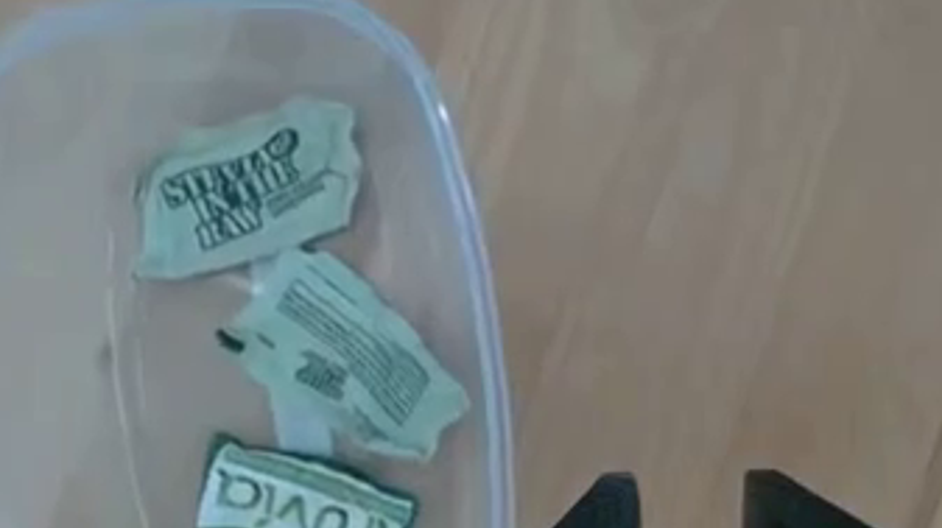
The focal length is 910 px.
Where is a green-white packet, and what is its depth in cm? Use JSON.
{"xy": [322, 342], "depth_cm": 20.3}
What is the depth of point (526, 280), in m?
0.208
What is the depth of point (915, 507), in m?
0.211
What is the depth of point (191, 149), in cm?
20.2
